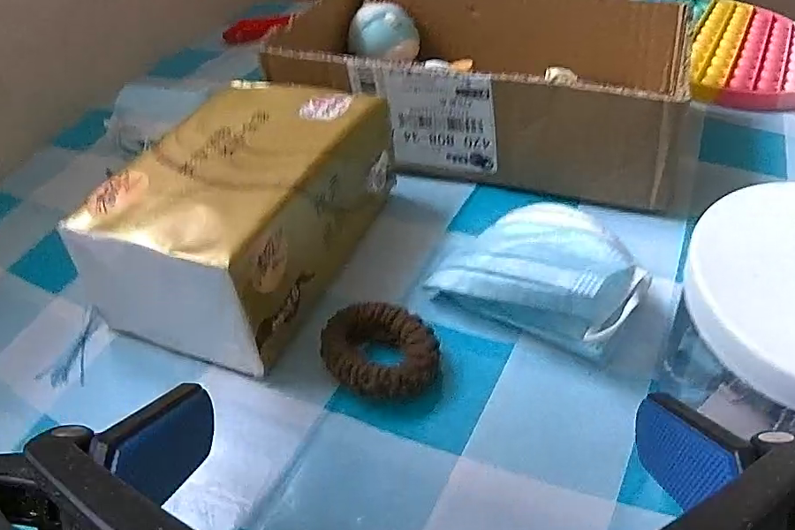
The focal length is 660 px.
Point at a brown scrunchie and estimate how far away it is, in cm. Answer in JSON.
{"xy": [382, 350], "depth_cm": 26.2}
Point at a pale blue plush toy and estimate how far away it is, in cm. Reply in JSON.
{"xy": [384, 30], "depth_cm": 40.9}
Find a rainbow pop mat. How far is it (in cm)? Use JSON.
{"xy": [760, 56], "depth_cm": 44.3}
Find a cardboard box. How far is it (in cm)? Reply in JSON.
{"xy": [592, 140], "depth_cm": 30.5}
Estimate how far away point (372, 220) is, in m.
0.325
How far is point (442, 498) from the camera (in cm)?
20.8
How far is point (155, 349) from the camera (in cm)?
27.0
